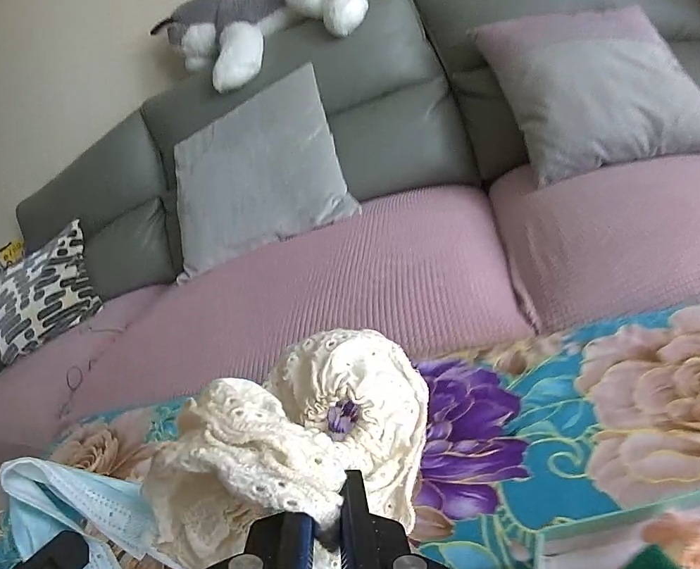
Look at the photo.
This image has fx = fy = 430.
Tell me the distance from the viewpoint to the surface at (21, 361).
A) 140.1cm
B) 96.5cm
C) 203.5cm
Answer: B
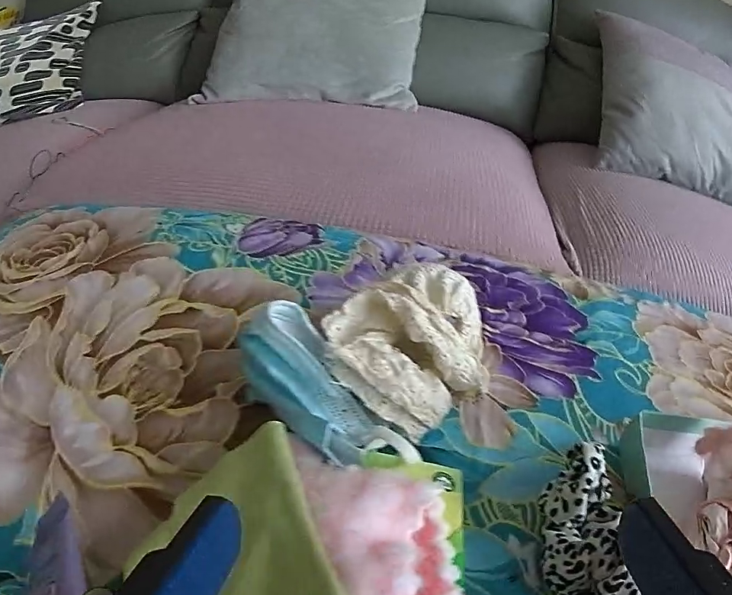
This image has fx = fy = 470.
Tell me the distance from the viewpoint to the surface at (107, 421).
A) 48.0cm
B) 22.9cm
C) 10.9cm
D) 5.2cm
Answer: B
